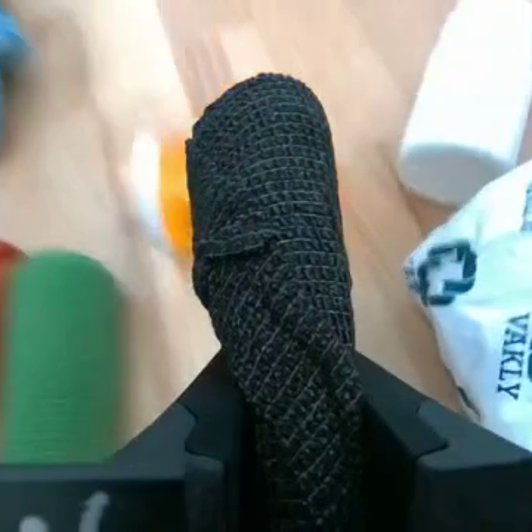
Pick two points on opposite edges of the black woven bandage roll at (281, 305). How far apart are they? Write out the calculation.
Real span ~ 2.4 cm
Endpoints: (209, 316), (349, 296)
Span in the image = sqrt((349 - 209)**2 + (316 - 296)**2) = 141 px
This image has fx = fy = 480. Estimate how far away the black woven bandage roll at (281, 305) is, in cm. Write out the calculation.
Distance from the camera = focal length * real span / span in the image = 480 * 2.4 / 141 = 8.2 cm
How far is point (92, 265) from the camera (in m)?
0.176
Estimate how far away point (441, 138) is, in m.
0.166
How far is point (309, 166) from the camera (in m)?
0.085
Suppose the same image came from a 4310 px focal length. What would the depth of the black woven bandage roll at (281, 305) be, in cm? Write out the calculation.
Distance from the camera = focal length * real span / span in the image = 4310 * 2.4 / 141 = 73.4 cm
